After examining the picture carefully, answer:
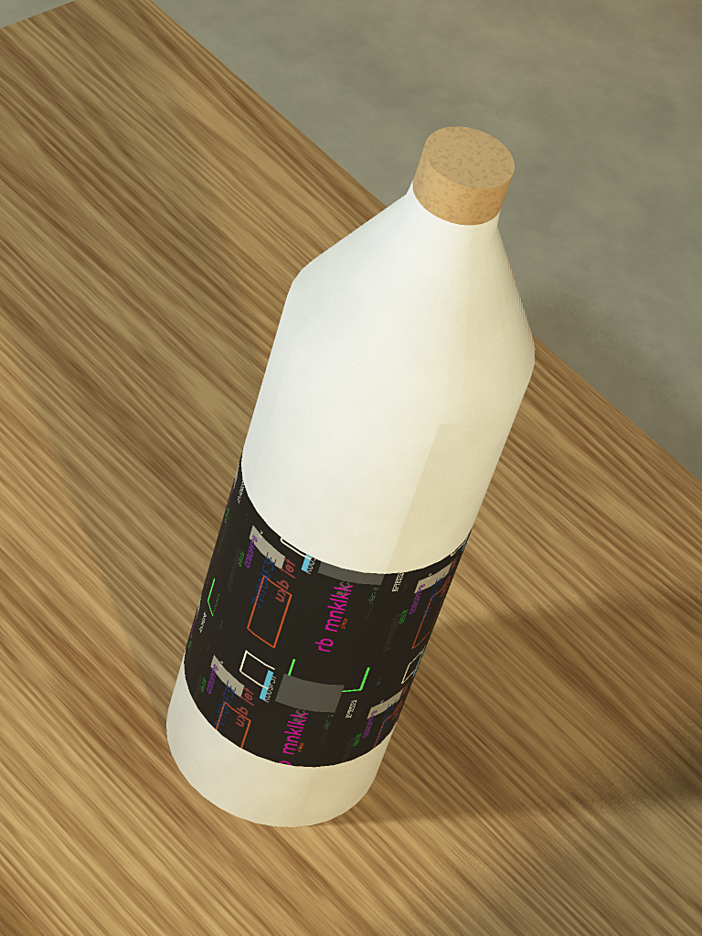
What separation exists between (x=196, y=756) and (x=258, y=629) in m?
0.09

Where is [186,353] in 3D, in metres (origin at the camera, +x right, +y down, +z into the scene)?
(-0.075, -0.052, 1.222)

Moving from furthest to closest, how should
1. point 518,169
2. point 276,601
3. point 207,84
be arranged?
point 518,169 > point 207,84 > point 276,601

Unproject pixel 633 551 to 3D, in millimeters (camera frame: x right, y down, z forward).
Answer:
(127, 37, 1201)

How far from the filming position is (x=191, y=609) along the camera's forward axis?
1120 millimetres

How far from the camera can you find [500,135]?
7.754 ft

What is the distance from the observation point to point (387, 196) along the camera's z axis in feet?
7.46

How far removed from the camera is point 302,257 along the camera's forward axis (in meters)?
1.28

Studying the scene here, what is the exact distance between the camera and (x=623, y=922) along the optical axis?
106.0 centimetres

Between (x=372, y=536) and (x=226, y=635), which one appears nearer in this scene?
(x=372, y=536)

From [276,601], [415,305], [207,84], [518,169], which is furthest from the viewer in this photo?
[518,169]

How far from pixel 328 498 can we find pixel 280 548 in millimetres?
37

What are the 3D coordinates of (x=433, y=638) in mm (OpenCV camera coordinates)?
(35, 72, 1139)

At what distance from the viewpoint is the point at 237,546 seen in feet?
3.19

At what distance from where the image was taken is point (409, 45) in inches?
95.40

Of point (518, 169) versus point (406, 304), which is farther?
point (518, 169)

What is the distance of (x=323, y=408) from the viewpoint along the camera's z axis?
0.90 meters

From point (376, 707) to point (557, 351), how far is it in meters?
1.20

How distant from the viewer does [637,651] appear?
45.68 inches

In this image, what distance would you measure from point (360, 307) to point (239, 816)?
0.846 ft

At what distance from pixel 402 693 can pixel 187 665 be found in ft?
0.28

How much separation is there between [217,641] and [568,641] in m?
0.21
